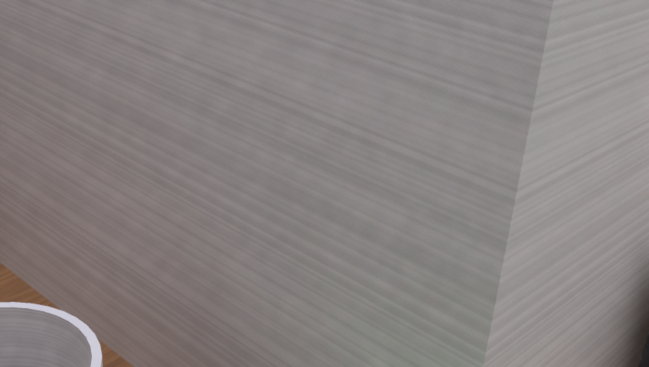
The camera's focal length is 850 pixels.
Query: depth of the point at <467, 99>
I need it in inches. Digits only.
Result: 9.2
Query: What's the z-distance of the point at <35, 141> from the camera, in inches? Digits only.
Result: 16.2
Query: Estimate the true distance between the point at <35, 141> and the point at <620, 17>. I need it in inches. Digits only.
Result: 11.1
Query: What's the camera depth reading for the point at <172, 36>, in inches? Digits only.
Result: 12.4
Query: Depth reading at the point at <262, 163>, in inches? Digits only.
Result: 11.8
Query: Compared with the point at <569, 340>, is the point at <620, 17> closer to the camera? Answer yes or no.
Result: yes
Query: What depth does the camera see the point at <193, 329> at, in inches? Digits only.
Result: 14.2
Query: Straight-line distance, the point at <262, 163> to the point at <569, 340>, in inches? Digits only.
Result: 5.0
